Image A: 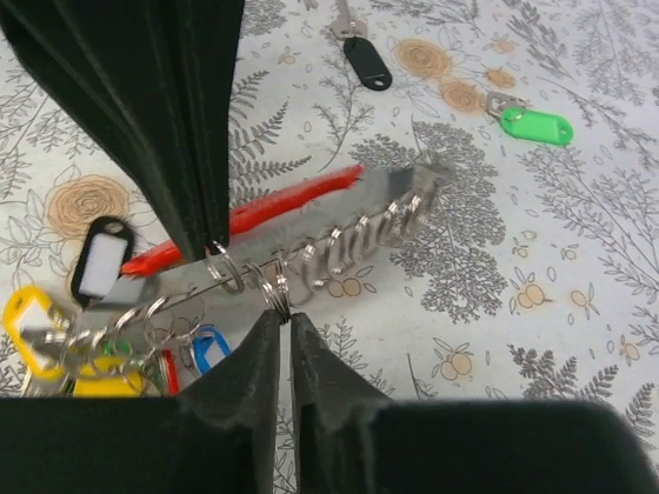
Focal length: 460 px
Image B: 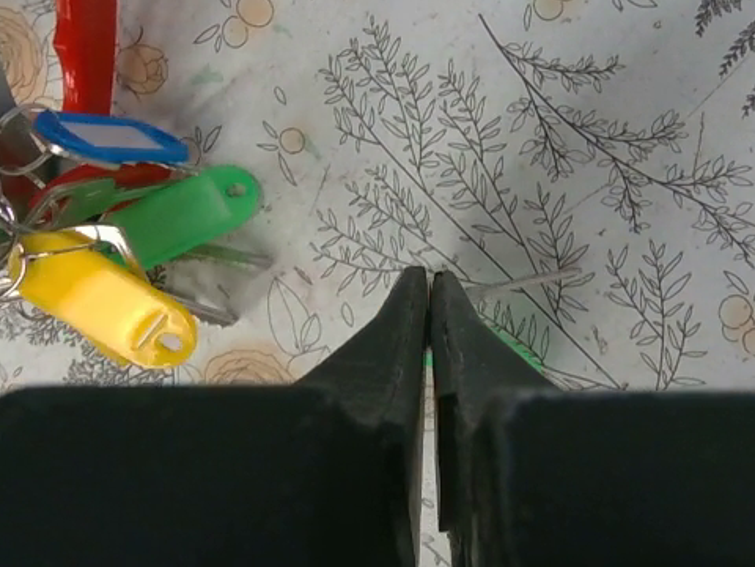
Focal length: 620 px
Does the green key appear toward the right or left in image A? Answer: Right.
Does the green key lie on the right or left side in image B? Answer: Left.
